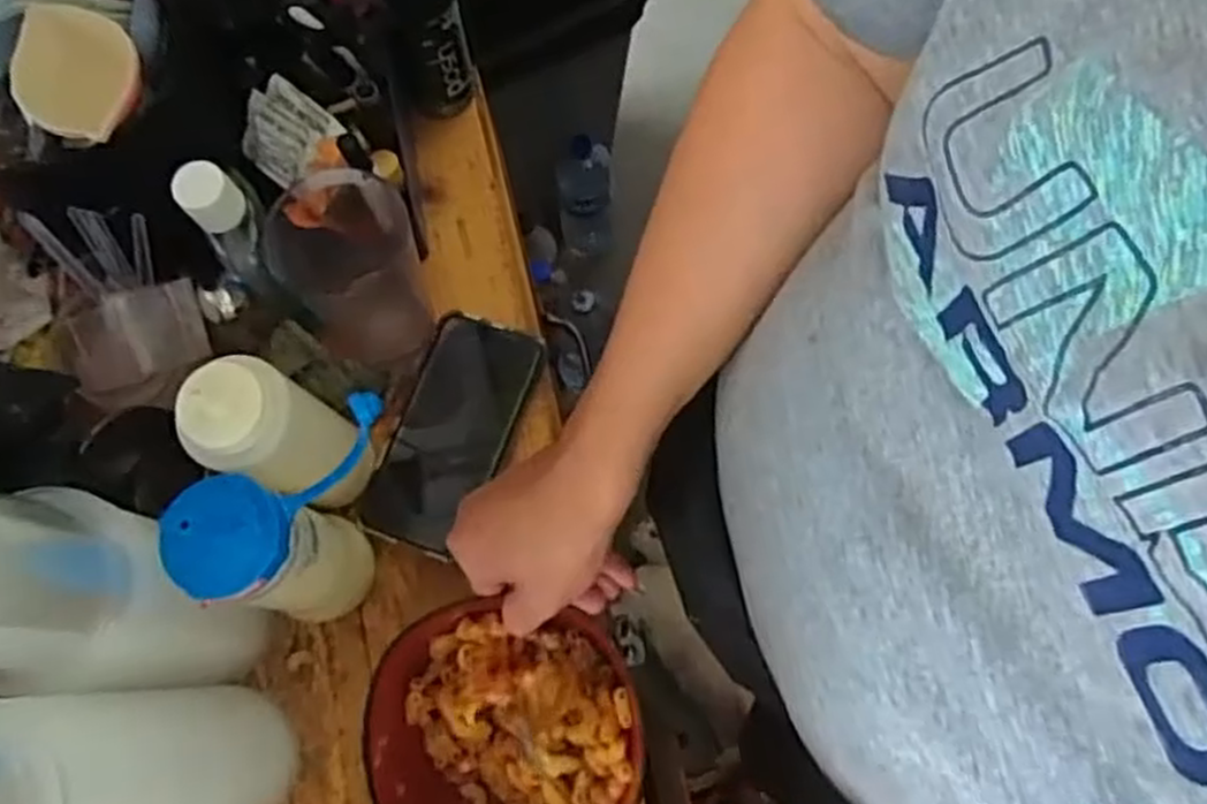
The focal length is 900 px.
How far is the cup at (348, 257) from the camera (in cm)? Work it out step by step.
Edges: (360, 170), (360, 363)
Physical size ≈ 12.4 cm
Apparent size = 363 - 170 = 193 px
Distance = focal length * physical size / apparent size = 900 * 12.4 / 193 = 57.8 cm
